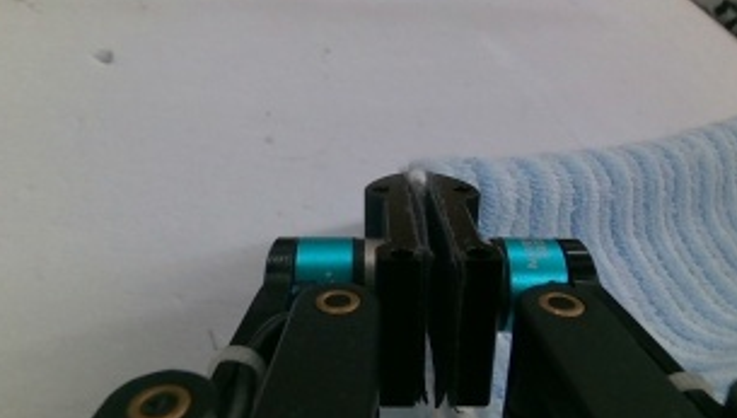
(1) The ribbed cloth at <701, 233> vs the white mat at <153, 88>, which is nearer the lens? Answer in a sentence.
Solution: From the camera's viewpoint, the closer of the ribbed cloth at <701, 233> and the white mat at <153, 88> is the white mat.
(2) So how far away from us is the point at <651, 76> in this picture? Answer in a sentence.
Solution: In camera coordinates, the point at <651, 76> has a depth of 334 millimetres.
(3) What is the true 3D distance from the point at <380, 165> to the white mat at <153, 88>? Answer in a sentence.
Solution: Going straight from the point at <380, 165> to the white mat at <153, 88> covers 79 millimetres.
(4) Which is nearest the camera out of the point at <109, 8> and the point at <590, 93>? Answer in a sentence.
Solution: In the comparison between the point at <109, 8> and the point at <590, 93>, the closer to the camera is the point at <109, 8>.
(5) the depth at the point at <380, 165>? Answer in a sentence.
Solution: Along the camera's viewing axis, the point at <380, 165> is 185 millimetres out.
